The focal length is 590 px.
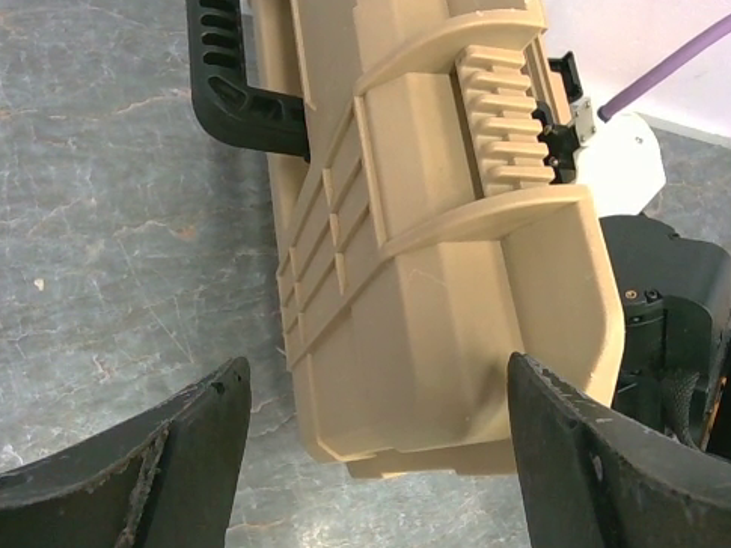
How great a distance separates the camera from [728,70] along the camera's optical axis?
80.7 cm

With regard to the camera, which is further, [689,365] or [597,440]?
[689,365]

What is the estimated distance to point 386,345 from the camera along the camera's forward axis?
6.89 inches

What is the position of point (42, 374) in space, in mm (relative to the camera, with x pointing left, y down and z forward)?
(252, 79, 465)

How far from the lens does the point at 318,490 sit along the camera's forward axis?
20.21 inches

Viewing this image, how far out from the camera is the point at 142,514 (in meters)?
0.08

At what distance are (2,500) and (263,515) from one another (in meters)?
0.47

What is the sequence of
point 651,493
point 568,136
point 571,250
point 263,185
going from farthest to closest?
point 263,185 → point 568,136 → point 571,250 → point 651,493

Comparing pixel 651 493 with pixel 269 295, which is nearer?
pixel 651 493

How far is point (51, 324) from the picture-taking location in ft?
1.57

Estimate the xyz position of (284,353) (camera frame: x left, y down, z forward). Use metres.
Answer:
(0.074, 0.073, 0.543)

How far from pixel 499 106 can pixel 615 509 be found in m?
0.12

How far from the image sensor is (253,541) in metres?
0.48

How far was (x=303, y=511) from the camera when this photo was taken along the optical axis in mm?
502

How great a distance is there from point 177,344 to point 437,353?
39.8 centimetres

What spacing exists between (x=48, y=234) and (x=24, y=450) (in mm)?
176

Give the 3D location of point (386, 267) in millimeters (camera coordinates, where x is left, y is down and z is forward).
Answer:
(-6, -2, 172)

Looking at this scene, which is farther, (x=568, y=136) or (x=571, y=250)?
(x=568, y=136)

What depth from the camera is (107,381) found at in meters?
0.48

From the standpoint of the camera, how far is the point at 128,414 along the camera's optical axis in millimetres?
478

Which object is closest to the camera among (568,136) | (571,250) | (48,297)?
(571,250)

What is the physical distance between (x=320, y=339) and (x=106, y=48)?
469mm

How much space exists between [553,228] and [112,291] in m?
0.44
